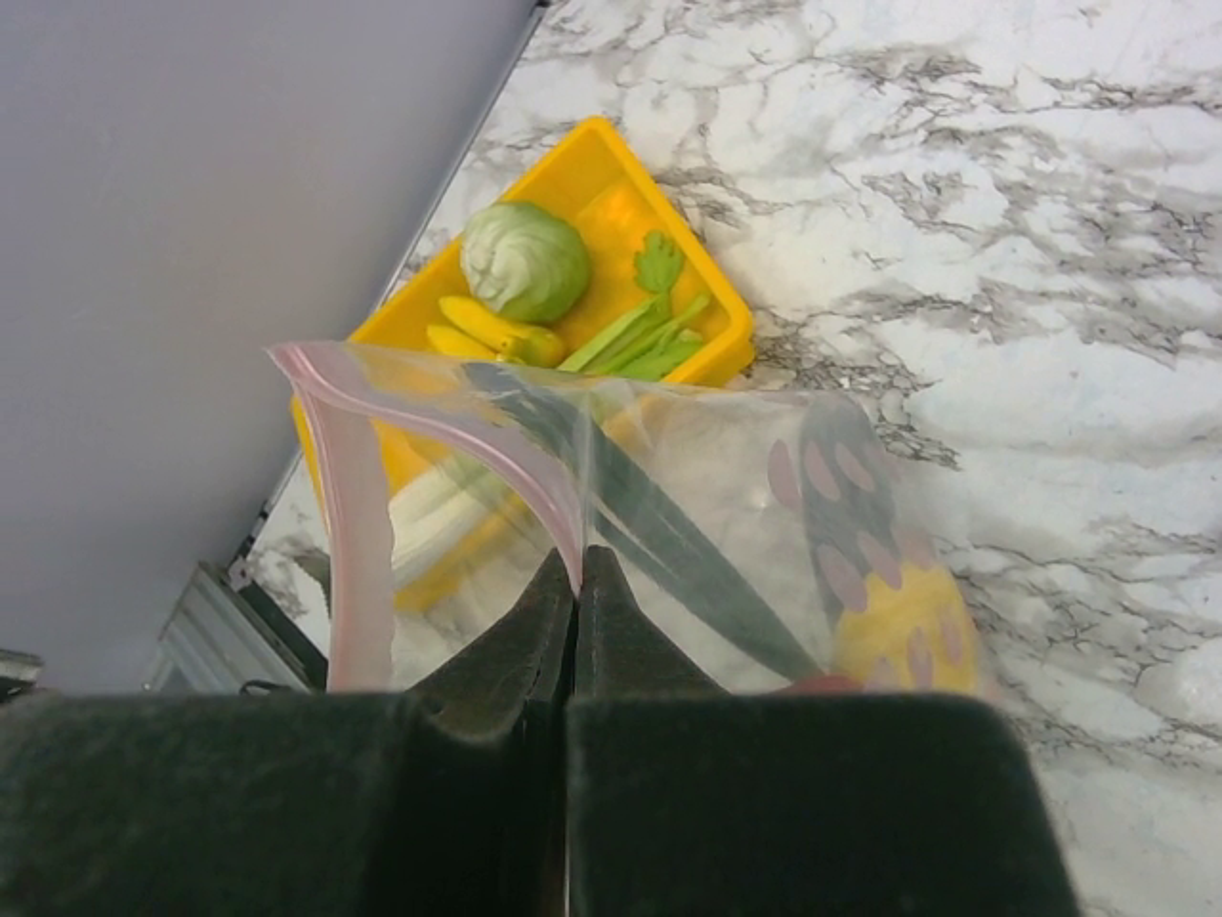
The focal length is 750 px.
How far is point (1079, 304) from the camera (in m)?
0.437
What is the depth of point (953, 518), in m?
0.441
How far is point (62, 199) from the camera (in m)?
0.566
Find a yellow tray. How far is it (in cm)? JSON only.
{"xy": [592, 182], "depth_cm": 62.4}
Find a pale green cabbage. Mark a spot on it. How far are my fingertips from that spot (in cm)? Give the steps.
Where the fingertips would meet: pixel (585, 561), depth ~ 14.9 cm
Pale green cabbage: pixel (524, 256), depth ~ 54.6 cm
Ahead = object depth - fingertip depth = 54.6 - 14.9 = 39.7 cm
Right of the fingertips ~ -6.1 cm
Down from the fingertips ~ -16.9 cm
Total distance = sqrt(ahead**2 + right**2 + down**2) = sqrt(39.7**2 + (-6.1)**2 + (-16.9)**2) = 43.6 cm
